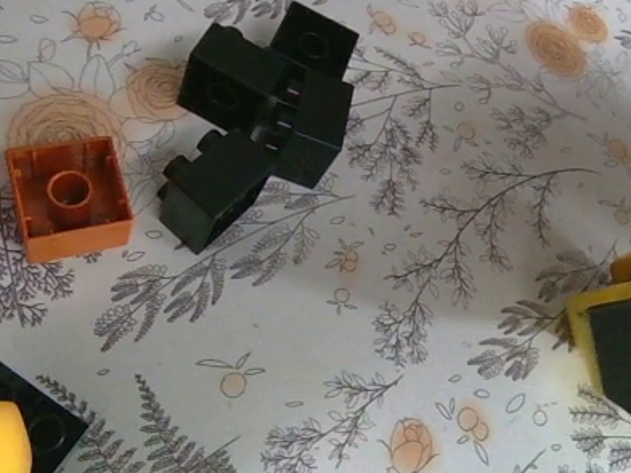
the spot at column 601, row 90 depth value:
13.3 inches
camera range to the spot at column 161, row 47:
9.8 inches
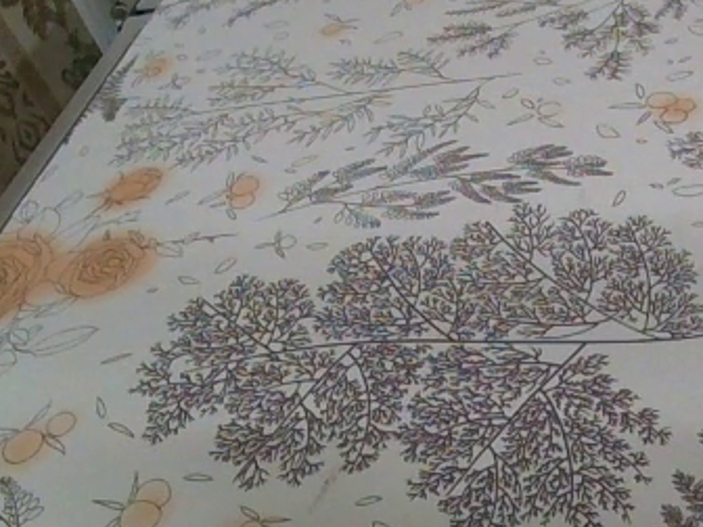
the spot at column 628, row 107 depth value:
10.3 inches
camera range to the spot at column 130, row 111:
13.6 inches
